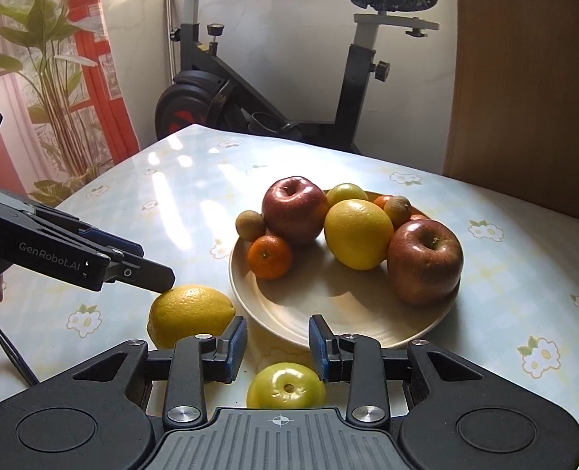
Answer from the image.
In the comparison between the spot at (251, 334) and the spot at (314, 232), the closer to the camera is the spot at (251, 334).
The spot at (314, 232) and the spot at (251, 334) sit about 0.10 meters from each other.
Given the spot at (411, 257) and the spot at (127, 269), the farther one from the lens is the spot at (411, 257).
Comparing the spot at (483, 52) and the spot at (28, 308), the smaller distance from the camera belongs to the spot at (28, 308).
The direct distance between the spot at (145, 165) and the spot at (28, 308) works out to 0.33 meters.
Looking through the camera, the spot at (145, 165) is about 0.52 meters away.
